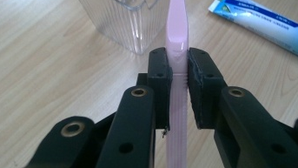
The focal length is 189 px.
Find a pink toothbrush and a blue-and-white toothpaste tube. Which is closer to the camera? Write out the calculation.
Pink toothbrush: pixel (176, 18), depth ≈ 10.5 cm
Blue-and-white toothpaste tube: pixel (281, 28), depth ≈ 26.0 cm
Compare the depths: 10.5 < 26.0
Answer: pink toothbrush
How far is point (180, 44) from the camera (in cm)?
10.0
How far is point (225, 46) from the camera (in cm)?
27.7
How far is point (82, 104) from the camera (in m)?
0.233
